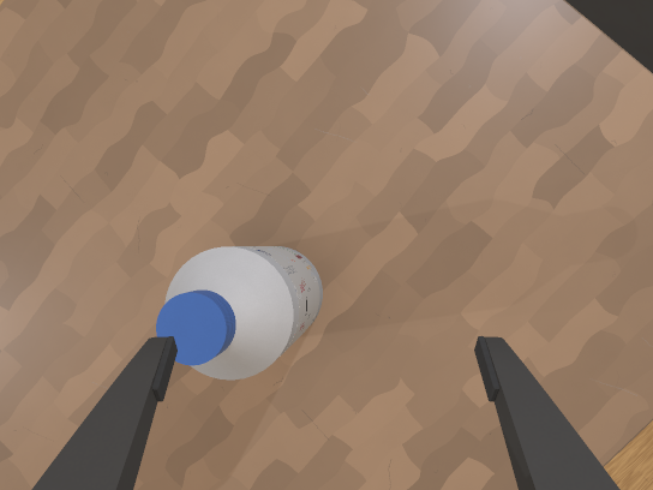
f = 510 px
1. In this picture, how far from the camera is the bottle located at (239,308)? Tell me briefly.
22.4 centimeters, roughly.
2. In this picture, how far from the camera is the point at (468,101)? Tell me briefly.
34.2 centimeters, roughly.
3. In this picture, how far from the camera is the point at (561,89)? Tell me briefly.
33.4 centimeters, roughly.
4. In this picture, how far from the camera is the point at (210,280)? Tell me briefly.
23.0 centimeters, roughly.
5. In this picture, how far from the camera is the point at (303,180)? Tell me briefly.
35.6 centimeters, roughly.
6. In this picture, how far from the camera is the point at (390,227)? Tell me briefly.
34.9 centimeters, roughly.
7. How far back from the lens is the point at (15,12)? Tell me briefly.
I'd say 38.4 centimeters.
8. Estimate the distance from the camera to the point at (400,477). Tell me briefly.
Roughly 34.8 centimeters from the viewpoint.
